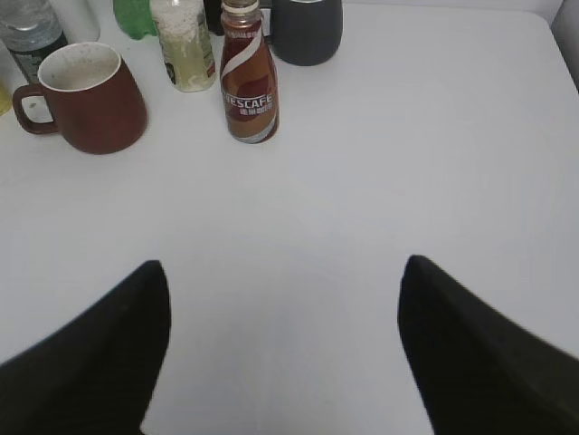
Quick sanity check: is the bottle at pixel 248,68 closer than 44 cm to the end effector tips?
Yep
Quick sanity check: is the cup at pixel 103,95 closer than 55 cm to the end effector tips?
Yep
